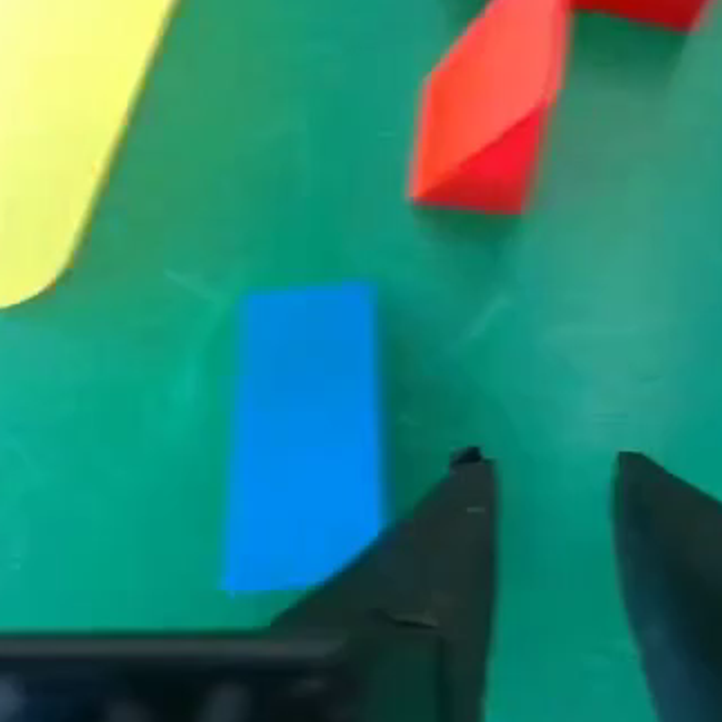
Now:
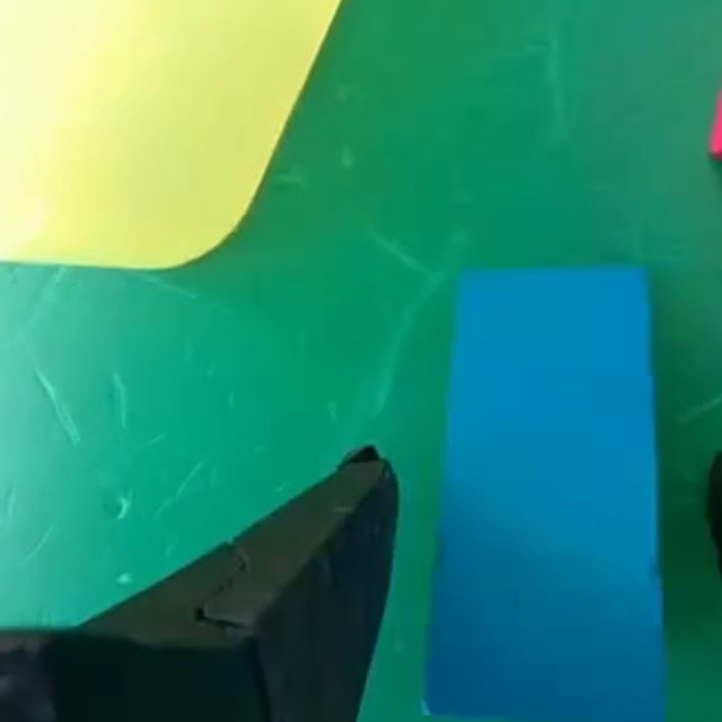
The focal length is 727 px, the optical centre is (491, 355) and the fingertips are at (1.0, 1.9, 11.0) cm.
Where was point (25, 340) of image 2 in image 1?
out of view
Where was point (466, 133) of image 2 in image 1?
[237, 194]
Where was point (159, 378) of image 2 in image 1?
[1, 394]
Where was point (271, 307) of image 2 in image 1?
[91, 332]
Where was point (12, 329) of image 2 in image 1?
out of view
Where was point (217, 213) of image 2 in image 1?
[43, 262]
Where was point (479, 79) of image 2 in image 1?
[246, 155]
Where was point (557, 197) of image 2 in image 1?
[308, 235]
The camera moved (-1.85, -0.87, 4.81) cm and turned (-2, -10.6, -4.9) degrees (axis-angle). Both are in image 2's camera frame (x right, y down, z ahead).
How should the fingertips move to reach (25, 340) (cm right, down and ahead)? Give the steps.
In image 1: out of view, so can't triangulate
Estimated depth ~ 13.0 cm
Right of the camera = (x - centre x) * depth / focal length = (25 - 491) * 13.0 / 727 = -8.3 cm
Down from the camera = (y - centre y) * depth / focal length = (340 - 355) * 13.0 / 727 = -0.3 cm
From the fingertips = (right, down, depth) - fingertips = (-8.3, -0.3, 13.0) - (1.0, 1.9, 11.0) = (-9.3, -2.2, 2.0) cm
Is that point where the fingertips would close? no
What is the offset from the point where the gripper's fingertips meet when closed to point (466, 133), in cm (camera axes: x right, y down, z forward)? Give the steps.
In image 1: (237, 194)
Lens distortion: small
Without the rotation = (237, 194) rotated by (2, 10.6, 4.9) degrees = (394, 160)
Disparity in x = 394 - 466 = -72 px
Pixels from centre = 394 - 491 = -97 px
Depth = (focal length * move right - pixels from centre * move ahead) / disparity = (727 * (-1.85) - (-97) * 4.81) / (-72) = (-1344.95 - (-466.57)) / (-72) = -878.38 / (-72) = 12.2 cm
Right of the camera = (x - centre x) * depth / focal length = (466 - 491) * 12.2 / 727 = -0.4 cm
Down from the camera = (y - centre y) * depth / focal length = (133 - 355) * 12.2 / 727 = -3.7 cm
From the fingertips = (right, down, depth) - fingertips = (-0.4, -3.7, 12.2) - (1.0, 1.9, 11.0) = (-1.4, -5.6, 1.2) cm
Is that point where the fingertips would close? no
